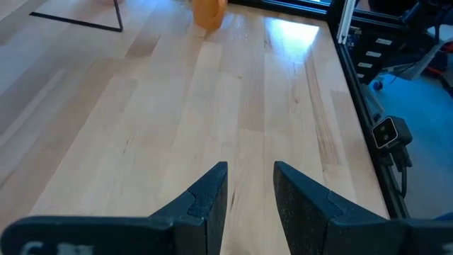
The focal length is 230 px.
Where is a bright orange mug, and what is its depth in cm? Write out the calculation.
Position in the image: (211, 22)
Edge pixels: (193, 14), (224, 14)
Size in pixels = 224 - 193 = 31 px
Actual size ~ 7.6 cm
Distance = focal length * actual size / size in pixels = 230 * 7.6 / 31 = 56.4 cm
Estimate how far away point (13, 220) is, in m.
0.261
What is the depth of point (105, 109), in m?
0.373
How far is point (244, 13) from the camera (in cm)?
63.6
